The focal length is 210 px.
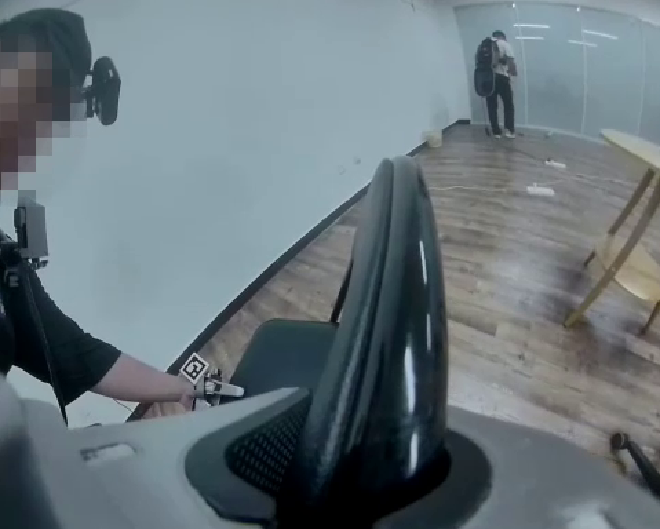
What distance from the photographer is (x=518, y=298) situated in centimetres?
72.2

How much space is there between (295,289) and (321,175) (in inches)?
33.92

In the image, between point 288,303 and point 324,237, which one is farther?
point 324,237

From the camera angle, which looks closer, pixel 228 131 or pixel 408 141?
pixel 228 131

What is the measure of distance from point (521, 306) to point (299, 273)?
1235 mm

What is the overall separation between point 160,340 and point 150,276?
39.3 centimetres

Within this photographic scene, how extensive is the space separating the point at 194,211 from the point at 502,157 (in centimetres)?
272.3

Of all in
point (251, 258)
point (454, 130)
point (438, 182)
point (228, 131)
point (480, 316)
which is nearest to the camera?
point (480, 316)

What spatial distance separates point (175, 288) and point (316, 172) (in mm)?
1174

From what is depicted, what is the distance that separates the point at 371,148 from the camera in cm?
178.4

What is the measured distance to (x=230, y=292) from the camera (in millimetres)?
1239

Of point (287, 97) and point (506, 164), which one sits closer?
point (287, 97)

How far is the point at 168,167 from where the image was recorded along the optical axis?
85.9cm

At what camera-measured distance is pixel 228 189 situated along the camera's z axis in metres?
1.094

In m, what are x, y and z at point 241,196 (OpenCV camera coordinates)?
(-0.512, -0.402, 1.157)

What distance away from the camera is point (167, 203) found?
89.8 cm

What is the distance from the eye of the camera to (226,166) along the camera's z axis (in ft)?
3.458

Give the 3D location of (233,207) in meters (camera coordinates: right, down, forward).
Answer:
(-0.553, -0.335, 1.141)

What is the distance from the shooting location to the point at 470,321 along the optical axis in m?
0.748

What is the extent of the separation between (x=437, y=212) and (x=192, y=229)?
1534 mm

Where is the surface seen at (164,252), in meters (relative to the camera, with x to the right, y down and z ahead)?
(-0.858, -0.078, 0.937)

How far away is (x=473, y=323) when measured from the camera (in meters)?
0.739

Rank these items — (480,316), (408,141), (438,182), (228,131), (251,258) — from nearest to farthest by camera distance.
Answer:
(480,316) < (228,131) < (251,258) < (438,182) < (408,141)
